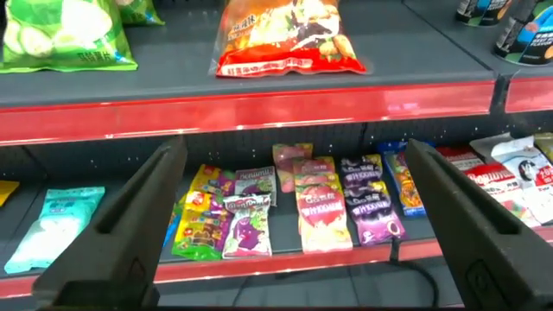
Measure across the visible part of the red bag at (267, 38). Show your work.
Actual size: about 15.2 cm
Edge pixels: (220, 38), (348, 38)
Apparent size = 348 - 220 = 128 px
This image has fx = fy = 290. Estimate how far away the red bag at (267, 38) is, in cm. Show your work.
Depth = focal length * actual size / apparent size = 290 * 15.2 / 128 = 34.4 cm
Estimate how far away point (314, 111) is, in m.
0.32
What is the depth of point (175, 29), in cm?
44.3
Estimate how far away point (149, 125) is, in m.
0.31
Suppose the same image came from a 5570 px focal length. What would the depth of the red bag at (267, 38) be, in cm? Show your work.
Depth = focal length * actual size / apparent size = 5570 * 15.2 / 128 = 661.4 cm
